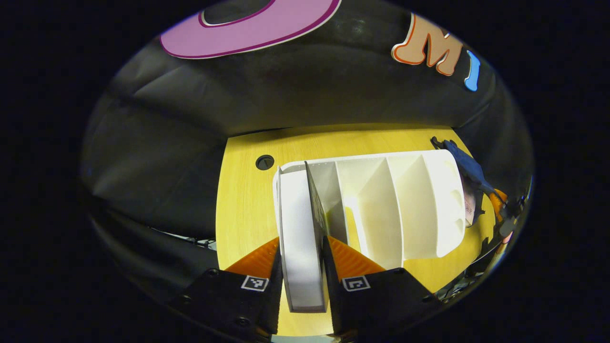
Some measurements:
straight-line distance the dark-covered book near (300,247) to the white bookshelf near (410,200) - 27.6 cm
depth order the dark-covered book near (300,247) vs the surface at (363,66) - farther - The surface at (363,66)
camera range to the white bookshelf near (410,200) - 26.5 cm
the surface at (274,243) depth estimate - 12.6 cm
